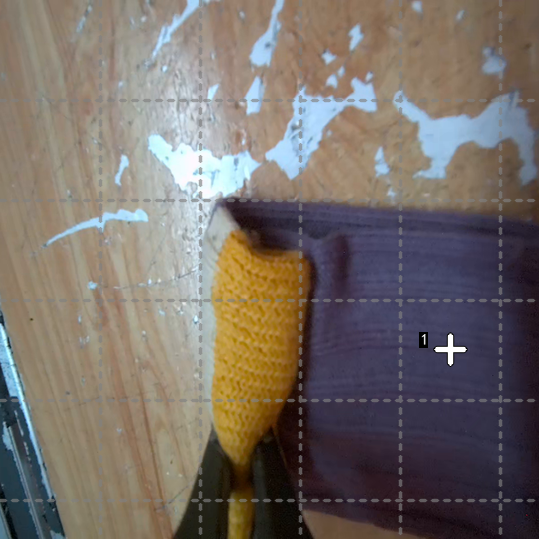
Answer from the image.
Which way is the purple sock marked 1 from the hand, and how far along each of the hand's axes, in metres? right 0.057; up 0.031; forward 0.000
